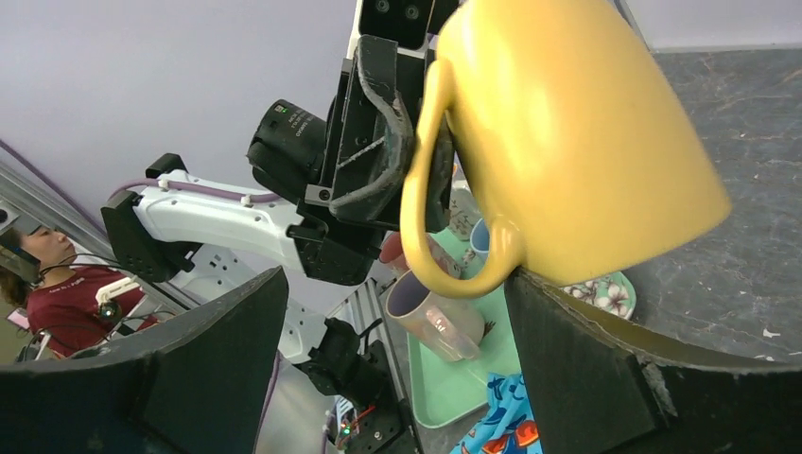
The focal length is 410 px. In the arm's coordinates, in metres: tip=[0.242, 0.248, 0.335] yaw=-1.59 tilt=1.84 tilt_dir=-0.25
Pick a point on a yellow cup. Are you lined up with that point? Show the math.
Yellow cup: at (597, 186)
Where the gripper would land if lowered vertically: below the picture
Offset right in the picture ≈ 0.071 m
Offset up in the picture ≈ -0.013 m, ignoring height (the point only appears above the landing spot because of the viewpoint)
Picture right, in the arm's axes = (cos(yaw), sin(yaw)) = (cos(-1.59), sin(-1.59)) = (-0.019, -1.000)
Picture up, in the arm's axes = (-sin(yaw), cos(yaw)) = (1.000, -0.019)
Move = offset right × picture right + offset up × picture up = 0.071 × (-0.019, -1.000) + (-0.013) × (1.000, -0.019) = (-0.014, -0.071) m
Target = tip + move = (0.242, 0.248) + (-0.014, -0.071) = (0.228, 0.177) m
Length of the move = √((-0.014)² + (-0.071)²) = 0.072 m
Lined up (within 0.02 m)? 0.072 ≥ 0.02, so no
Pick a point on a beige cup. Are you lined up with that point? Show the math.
Beige cup: at (444, 321)
Where the gripper would land if lowered vertically: below the picture
Offset right in the picture ≈ -0.115 m
Offset up in the picture ≈ 0.239 m
Picture right, in the arm's axes = (cos(yaw), sin(yaw)) = (cos(-1.59), sin(-1.59)) = (-0.019, -1.000)
Picture up, in the arm's axes = (-sin(yaw), cos(yaw)) = (1.000, -0.019)
Move = offset right × picture right + offset up × picture up = -0.115 × (-0.019, -1.000) + 0.239 × (1.000, -0.019) = (0.241, 0.110) m
Target = tip + move = (0.242, 0.248) + (0.241, 0.110) = (0.483, 0.358) m
Length of the move = √(0.241² + 0.110²) = 0.265 m
Lined up (within 0.02 m)? 0.265 ≥ 0.02, so no
